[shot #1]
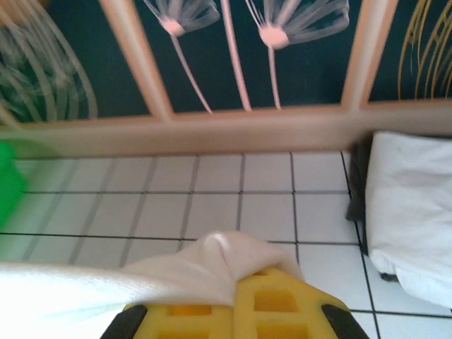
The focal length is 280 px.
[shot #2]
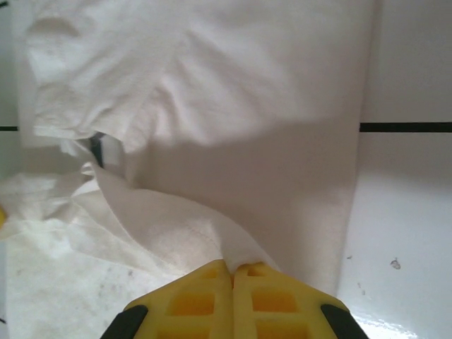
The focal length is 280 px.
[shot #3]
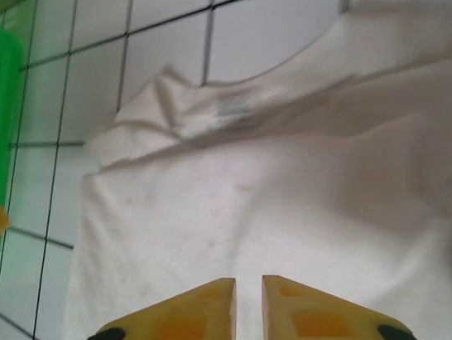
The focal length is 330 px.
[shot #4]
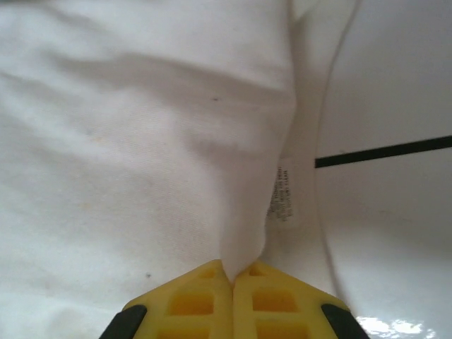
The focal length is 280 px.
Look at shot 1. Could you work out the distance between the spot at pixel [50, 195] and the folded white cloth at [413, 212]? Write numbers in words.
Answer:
Sixty-eight centimetres
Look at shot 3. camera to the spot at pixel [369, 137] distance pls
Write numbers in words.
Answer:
Sixteen centimetres
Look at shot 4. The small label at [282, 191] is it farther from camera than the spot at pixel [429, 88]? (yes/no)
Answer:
Yes
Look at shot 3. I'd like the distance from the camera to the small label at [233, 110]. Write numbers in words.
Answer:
Twenty-two centimetres
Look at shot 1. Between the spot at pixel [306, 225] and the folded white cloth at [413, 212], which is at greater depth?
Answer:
The spot at pixel [306, 225]
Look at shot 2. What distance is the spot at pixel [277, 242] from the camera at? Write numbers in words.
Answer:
Fourteen centimetres
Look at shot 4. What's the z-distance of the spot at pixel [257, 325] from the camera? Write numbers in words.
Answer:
Six centimetres
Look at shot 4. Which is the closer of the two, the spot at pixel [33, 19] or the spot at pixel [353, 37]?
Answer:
The spot at pixel [353, 37]
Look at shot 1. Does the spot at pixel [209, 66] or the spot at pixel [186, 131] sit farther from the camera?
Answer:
The spot at pixel [186, 131]
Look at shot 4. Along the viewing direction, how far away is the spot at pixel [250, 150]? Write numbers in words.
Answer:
Eleven centimetres
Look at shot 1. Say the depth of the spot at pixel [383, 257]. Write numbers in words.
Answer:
Thirty-six centimetres
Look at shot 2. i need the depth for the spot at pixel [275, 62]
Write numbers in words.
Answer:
Thirteen centimetres
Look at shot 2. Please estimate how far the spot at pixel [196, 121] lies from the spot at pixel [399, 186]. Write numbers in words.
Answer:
Ten centimetres
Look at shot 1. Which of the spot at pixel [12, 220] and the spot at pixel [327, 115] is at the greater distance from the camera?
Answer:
The spot at pixel [12, 220]
